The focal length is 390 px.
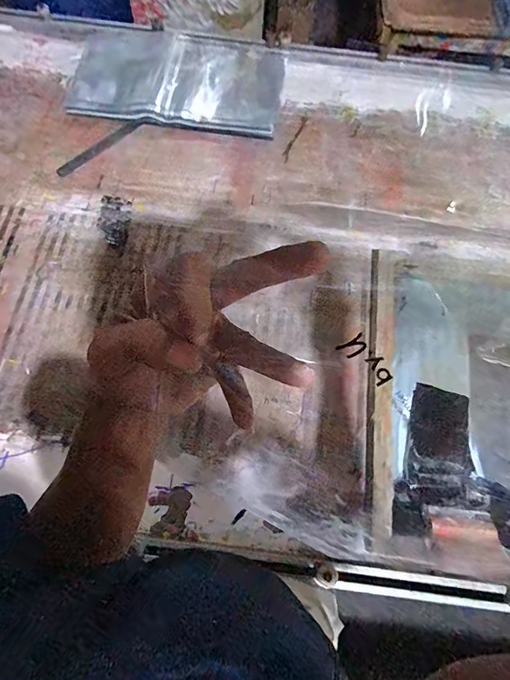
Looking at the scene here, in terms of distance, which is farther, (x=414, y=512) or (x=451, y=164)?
(x=451, y=164)

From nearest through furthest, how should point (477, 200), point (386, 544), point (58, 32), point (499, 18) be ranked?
point (386, 544) → point (477, 200) → point (58, 32) → point (499, 18)

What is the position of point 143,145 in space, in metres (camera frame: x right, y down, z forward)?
(-0.255, -0.446, 0.906)

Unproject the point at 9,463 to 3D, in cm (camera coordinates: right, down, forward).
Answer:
(-43.0, 21.6, 68.3)

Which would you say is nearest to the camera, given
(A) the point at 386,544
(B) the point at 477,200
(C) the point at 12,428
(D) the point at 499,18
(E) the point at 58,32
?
(A) the point at 386,544

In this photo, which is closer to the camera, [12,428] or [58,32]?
[12,428]

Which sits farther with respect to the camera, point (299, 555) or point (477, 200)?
point (477, 200)

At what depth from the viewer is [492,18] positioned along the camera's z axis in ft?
3.87

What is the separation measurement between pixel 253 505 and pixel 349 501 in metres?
0.16

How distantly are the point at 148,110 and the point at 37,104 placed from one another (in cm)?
26.6

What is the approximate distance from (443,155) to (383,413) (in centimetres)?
65.1

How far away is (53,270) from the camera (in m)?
0.80

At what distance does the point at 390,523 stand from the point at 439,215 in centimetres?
66.3

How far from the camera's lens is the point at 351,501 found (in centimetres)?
65.5

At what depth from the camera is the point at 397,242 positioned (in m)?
0.83

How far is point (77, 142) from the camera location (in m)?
0.92

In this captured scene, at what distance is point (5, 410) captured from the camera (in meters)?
0.70

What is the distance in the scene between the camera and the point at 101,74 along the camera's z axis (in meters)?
0.94

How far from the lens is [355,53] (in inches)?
39.76

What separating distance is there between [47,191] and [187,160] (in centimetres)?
31.8

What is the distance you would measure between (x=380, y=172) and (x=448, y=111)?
0.24 m

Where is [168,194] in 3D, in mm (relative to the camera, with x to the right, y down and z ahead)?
(-196, -330, 892)

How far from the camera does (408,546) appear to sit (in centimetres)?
61.0
